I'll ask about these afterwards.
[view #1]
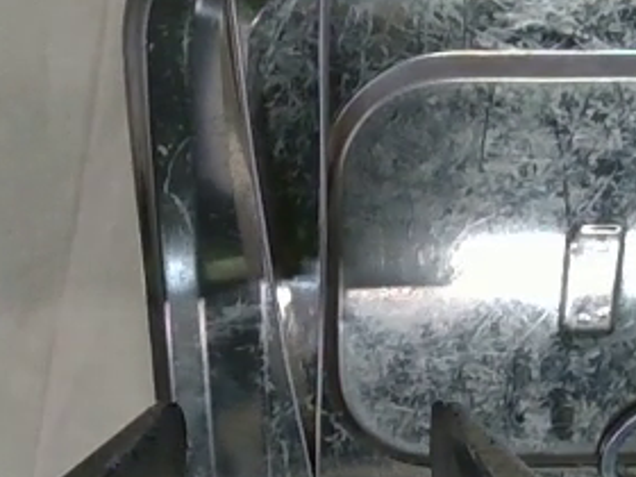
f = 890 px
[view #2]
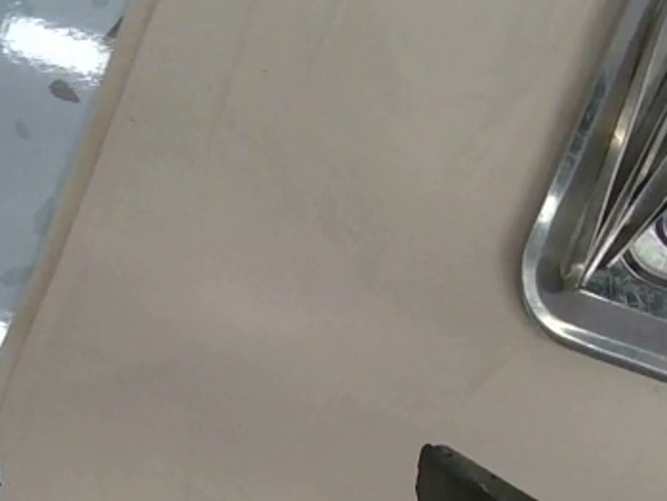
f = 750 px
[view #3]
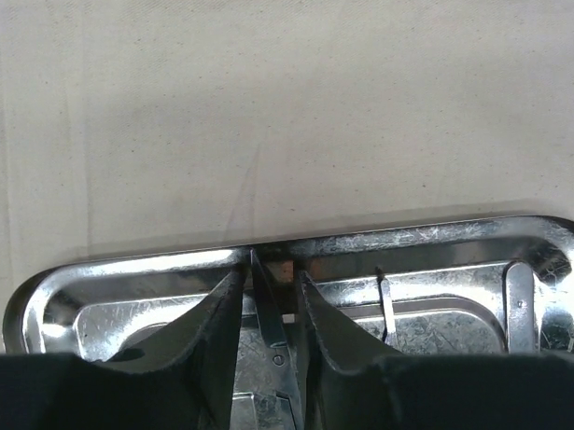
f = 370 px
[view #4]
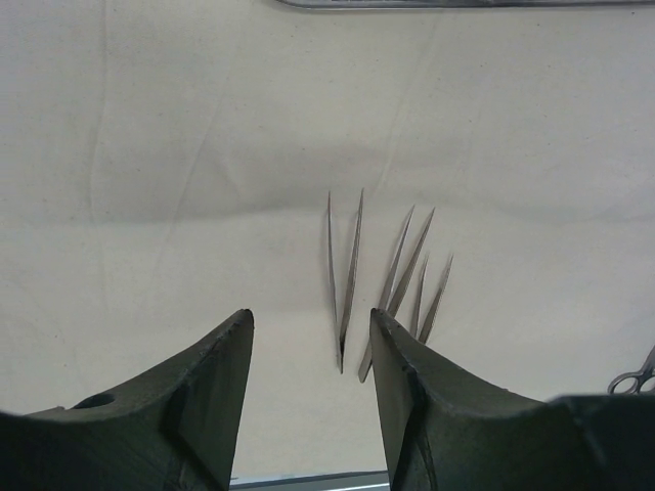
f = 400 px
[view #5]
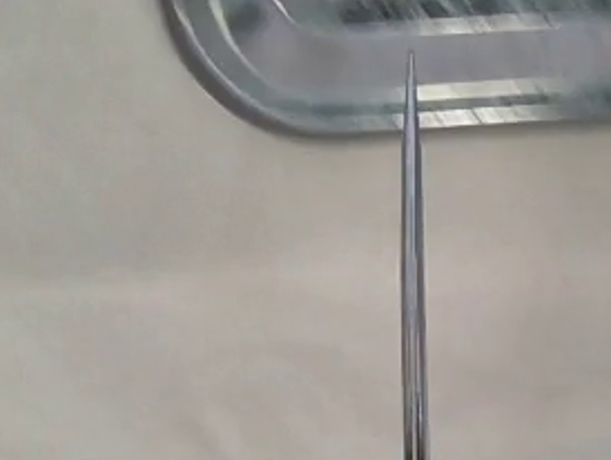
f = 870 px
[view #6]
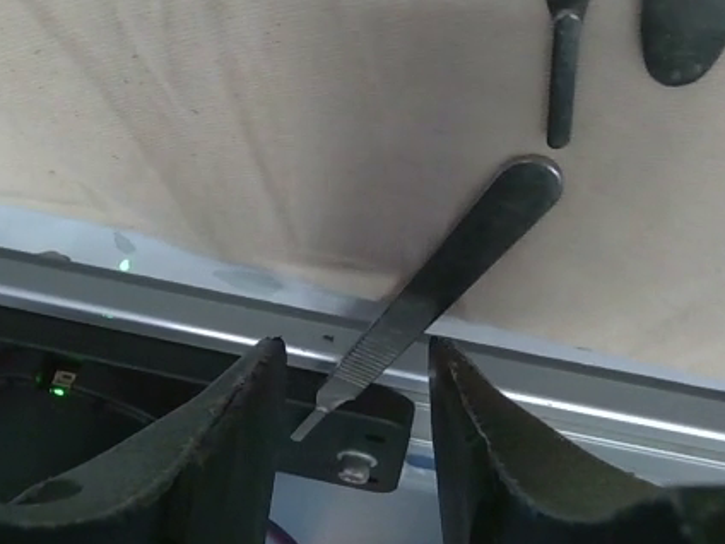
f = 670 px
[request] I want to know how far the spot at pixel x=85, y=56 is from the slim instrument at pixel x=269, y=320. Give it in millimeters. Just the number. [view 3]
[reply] 123
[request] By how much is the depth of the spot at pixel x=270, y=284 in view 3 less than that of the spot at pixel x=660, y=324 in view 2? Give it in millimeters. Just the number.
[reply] 175
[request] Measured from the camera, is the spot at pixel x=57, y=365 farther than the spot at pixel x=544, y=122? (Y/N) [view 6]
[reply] Y
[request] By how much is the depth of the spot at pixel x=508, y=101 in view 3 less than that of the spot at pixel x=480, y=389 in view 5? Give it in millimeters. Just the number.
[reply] 97
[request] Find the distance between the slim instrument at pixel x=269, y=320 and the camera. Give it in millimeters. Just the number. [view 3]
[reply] 145
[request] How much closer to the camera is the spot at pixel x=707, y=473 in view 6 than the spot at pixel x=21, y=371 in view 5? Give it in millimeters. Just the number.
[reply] 41
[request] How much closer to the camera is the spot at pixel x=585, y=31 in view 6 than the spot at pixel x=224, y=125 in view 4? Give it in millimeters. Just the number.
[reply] 106
